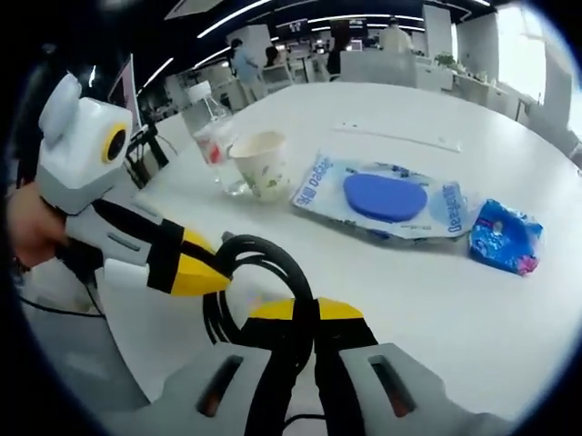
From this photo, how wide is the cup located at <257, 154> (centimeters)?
Side to side, the width of the cup located at <257, 154> is about 5.8 centimeters.
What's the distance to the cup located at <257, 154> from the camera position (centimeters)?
The camera is separated from the cup located at <257, 154> by 20.0 centimeters.
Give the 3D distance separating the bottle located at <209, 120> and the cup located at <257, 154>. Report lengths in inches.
The vector from the bottle located at <209, 120> to the cup located at <257, 154> has a length of 3.4 inches.
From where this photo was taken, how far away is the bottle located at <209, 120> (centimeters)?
The bottle located at <209, 120> lies at roughly 20.4 centimeters from the camera.
